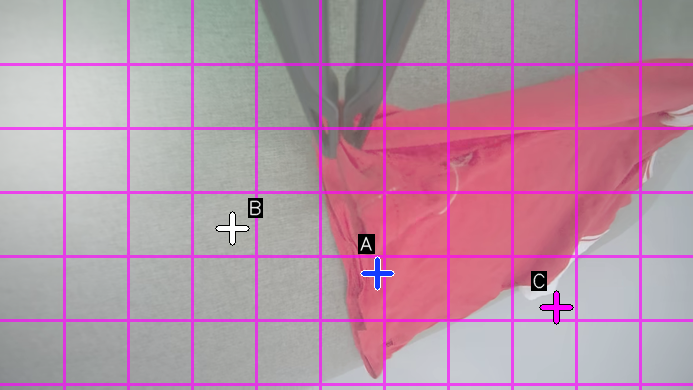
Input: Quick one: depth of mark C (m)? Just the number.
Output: 0.556
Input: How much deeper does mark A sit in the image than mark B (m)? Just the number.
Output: 0.038
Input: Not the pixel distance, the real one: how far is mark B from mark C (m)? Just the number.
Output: 0.694
